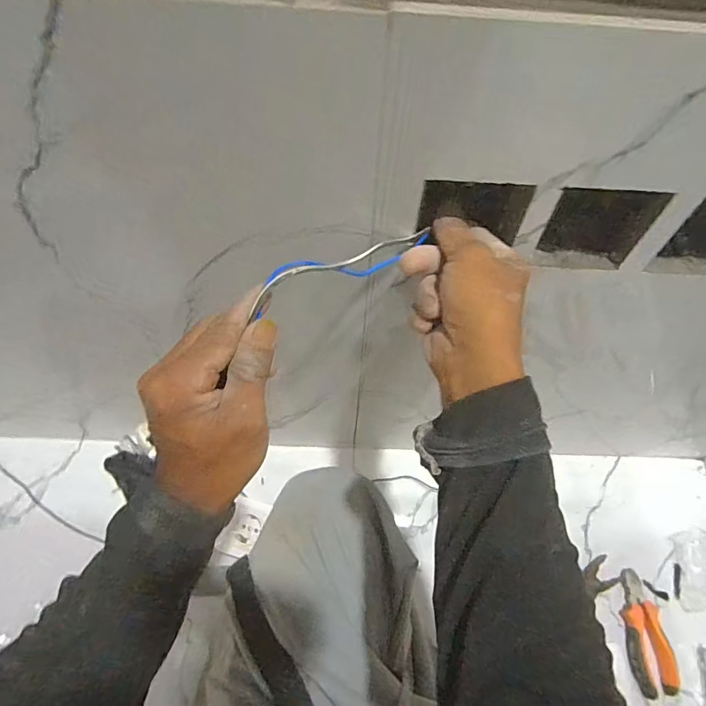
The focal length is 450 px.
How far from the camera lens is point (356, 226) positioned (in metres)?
0.329

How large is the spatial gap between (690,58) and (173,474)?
34.9cm

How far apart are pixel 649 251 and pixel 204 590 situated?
2.156 feet

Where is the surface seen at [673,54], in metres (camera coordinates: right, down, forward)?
(0.160, -0.147, 0.233)

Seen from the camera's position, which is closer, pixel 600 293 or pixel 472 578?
pixel 472 578

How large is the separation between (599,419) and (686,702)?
405 millimetres

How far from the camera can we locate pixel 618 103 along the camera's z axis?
0.254 m

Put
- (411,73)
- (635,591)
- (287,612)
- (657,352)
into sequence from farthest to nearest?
(657,352)
(635,591)
(287,612)
(411,73)

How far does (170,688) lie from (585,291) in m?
0.960

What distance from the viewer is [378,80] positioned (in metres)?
0.245

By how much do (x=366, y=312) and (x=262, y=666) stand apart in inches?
14.97

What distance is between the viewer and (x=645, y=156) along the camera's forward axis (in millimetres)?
276

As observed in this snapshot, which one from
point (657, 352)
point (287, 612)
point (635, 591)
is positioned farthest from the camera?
point (657, 352)

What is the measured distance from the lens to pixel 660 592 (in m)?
0.631

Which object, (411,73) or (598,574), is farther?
(598,574)

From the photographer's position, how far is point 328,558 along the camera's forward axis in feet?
1.671

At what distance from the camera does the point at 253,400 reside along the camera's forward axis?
0.266 meters

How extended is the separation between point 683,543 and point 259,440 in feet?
2.383

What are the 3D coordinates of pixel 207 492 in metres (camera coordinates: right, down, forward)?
(-0.085, 0.083, 0.264)

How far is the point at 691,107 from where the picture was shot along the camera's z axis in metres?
0.253

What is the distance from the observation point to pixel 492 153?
282mm

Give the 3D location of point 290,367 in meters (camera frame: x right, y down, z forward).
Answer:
(-0.069, 0.018, 0.505)

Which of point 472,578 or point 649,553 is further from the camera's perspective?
point 649,553
